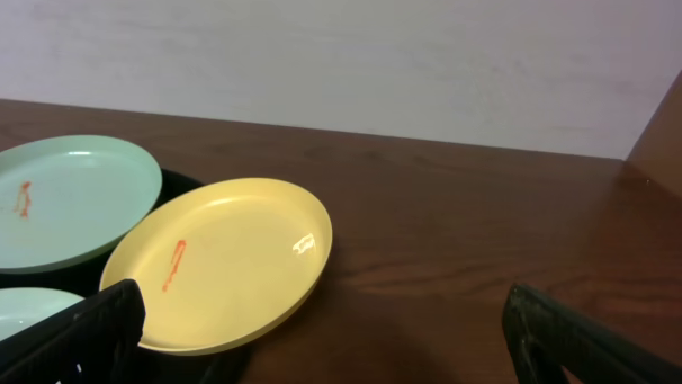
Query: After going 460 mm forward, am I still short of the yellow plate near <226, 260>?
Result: no
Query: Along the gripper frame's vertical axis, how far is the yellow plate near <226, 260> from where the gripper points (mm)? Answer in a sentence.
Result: The up/down offset of the yellow plate near <226, 260> from the tool axis, in the end effector's frame, is 125 mm down.
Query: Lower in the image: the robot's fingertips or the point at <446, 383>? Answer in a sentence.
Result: The point at <446, 383> is lower in the image.
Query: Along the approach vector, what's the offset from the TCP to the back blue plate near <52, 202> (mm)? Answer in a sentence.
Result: The axial distance from the jaws to the back blue plate near <52, 202> is 238 mm.
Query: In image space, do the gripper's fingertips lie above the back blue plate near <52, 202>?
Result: No.
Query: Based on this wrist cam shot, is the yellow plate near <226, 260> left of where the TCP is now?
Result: yes
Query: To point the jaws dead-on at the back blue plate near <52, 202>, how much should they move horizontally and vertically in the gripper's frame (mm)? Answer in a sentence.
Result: The in-plane displacement from the gripper axis to the back blue plate near <52, 202> amounts to 261 mm to the left and 95 mm down.
